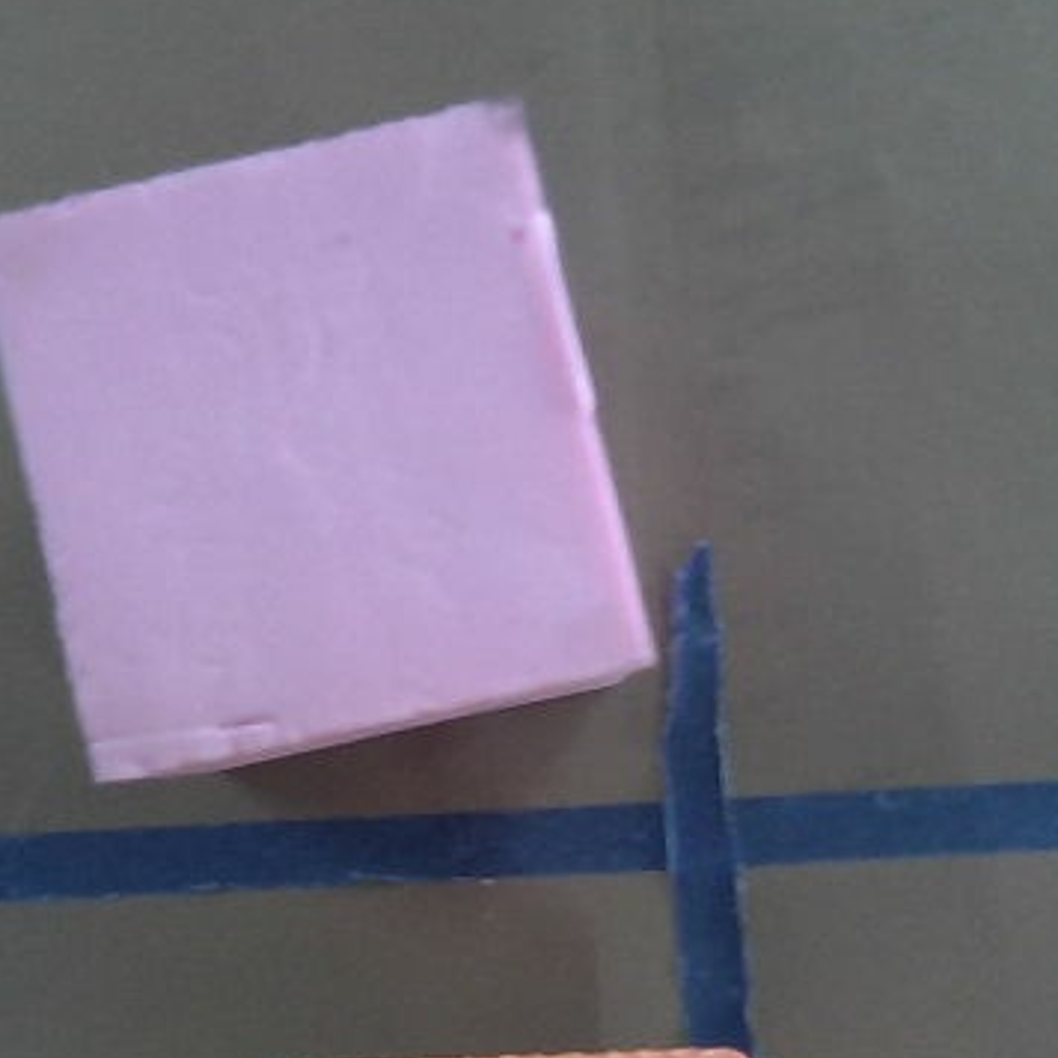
> Can you estimate how wide the pink block at pixel [298, 387] actually is (centimeters)? Roughly is fine.
Approximately 6 centimetres
> i need the depth for the pink block at pixel [298, 387]
[centimeters] Roughly is fine.
Approximately 15 centimetres
